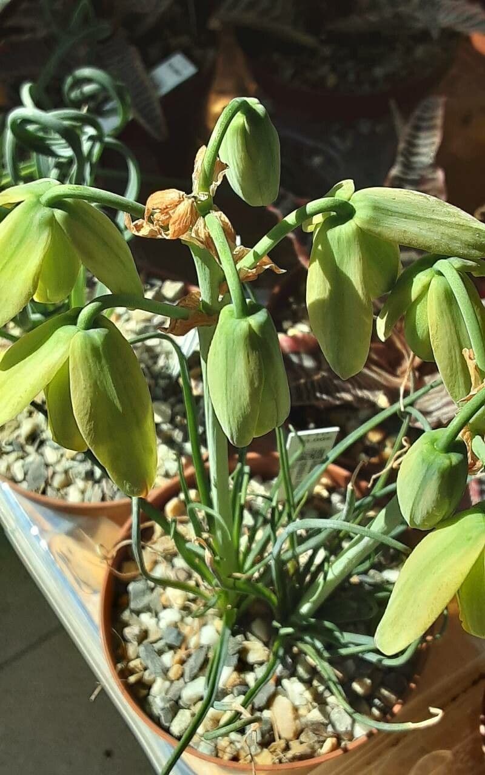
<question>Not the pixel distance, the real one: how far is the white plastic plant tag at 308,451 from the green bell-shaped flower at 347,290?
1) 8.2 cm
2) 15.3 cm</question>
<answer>1) 8.2 cm</answer>
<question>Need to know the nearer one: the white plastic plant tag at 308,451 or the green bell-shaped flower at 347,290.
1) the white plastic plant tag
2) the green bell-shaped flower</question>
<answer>2) the green bell-shaped flower</answer>
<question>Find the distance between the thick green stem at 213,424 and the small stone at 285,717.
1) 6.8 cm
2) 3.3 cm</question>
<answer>1) 6.8 cm</answer>
